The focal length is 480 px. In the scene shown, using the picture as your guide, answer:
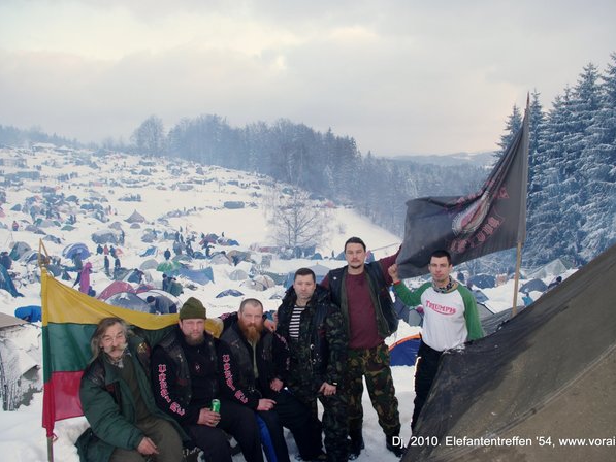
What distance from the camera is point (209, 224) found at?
54.3 m

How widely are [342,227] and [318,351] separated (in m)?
52.0

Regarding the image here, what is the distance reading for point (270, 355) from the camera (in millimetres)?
4416

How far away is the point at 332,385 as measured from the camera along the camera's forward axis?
4198mm

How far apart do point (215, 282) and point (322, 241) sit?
21.3m

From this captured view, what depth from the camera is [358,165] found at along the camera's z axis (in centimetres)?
7633

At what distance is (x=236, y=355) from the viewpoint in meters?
4.30

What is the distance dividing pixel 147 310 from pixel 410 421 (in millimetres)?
11306

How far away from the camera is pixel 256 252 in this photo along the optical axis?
38836 mm

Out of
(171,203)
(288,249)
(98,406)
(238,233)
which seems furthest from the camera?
(171,203)

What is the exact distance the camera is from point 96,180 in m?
79.4

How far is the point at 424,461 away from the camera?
7.56 ft

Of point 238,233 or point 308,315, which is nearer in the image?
point 308,315

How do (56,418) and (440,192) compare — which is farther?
(440,192)

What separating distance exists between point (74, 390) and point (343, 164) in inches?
2878

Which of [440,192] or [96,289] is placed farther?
[440,192]

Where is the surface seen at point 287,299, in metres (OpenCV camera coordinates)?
(-0.19, 0.65, 4.49)

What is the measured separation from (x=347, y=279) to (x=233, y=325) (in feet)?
3.71

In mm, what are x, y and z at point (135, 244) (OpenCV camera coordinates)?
(-14372, 1164, 39767)

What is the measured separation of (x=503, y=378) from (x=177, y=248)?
1318 inches

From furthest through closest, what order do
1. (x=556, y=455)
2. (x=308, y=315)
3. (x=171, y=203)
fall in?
(x=171, y=203)
(x=308, y=315)
(x=556, y=455)

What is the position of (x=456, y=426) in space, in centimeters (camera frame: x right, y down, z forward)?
(75, 99, 239)

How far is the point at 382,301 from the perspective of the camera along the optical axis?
439cm
